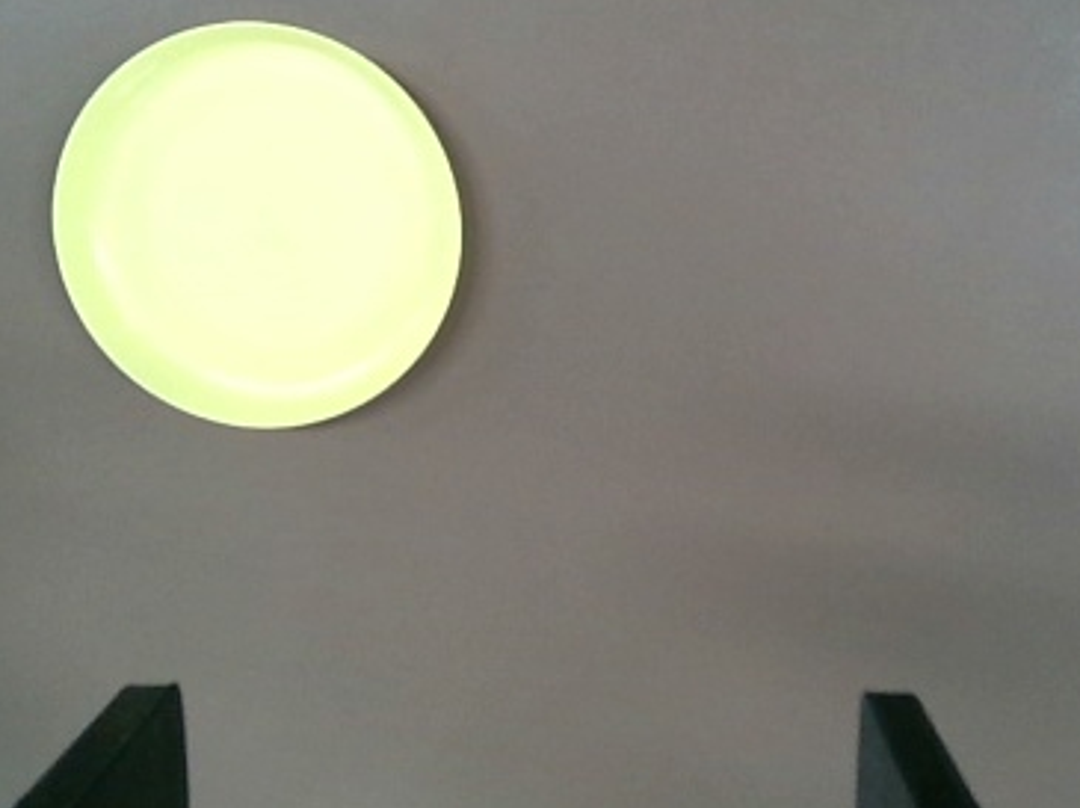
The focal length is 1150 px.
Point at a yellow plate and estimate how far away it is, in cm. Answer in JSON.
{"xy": [252, 196], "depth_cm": 52.3}
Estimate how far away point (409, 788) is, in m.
0.57
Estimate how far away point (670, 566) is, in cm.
55.2
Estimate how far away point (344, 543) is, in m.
0.55
